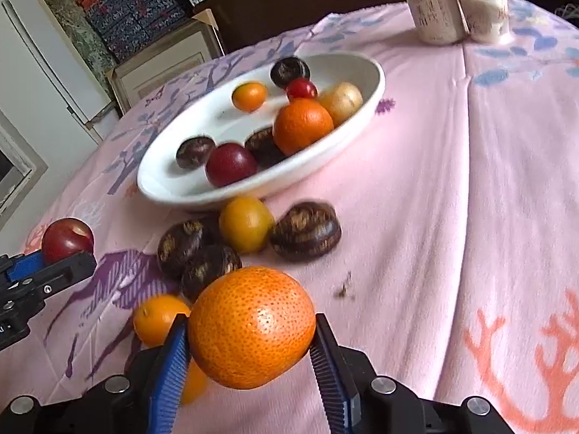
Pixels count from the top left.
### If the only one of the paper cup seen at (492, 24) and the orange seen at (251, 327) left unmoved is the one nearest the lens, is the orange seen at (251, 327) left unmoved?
yes

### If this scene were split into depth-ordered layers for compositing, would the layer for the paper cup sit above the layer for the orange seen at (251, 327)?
no

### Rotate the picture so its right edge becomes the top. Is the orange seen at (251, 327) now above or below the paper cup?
below

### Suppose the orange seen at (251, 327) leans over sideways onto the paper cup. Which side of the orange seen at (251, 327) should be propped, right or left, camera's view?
right

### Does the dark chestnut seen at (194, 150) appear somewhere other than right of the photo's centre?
yes

